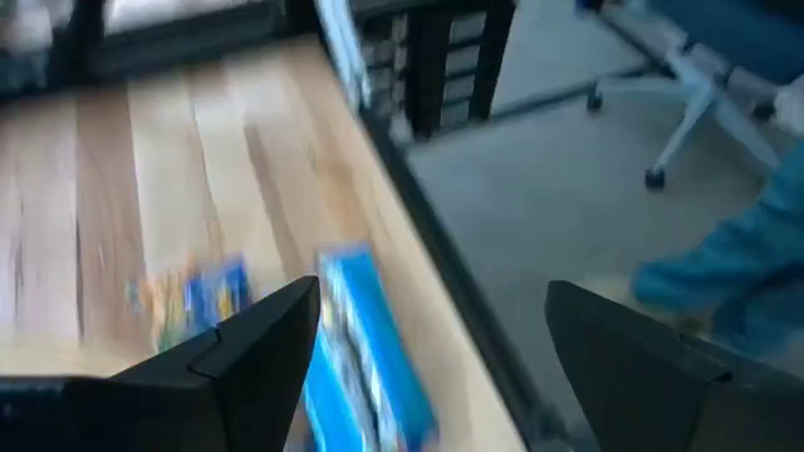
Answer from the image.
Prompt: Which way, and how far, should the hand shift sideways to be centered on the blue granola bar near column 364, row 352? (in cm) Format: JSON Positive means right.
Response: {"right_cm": -3}

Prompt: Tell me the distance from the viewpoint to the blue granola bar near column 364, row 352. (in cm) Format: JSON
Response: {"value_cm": 23}

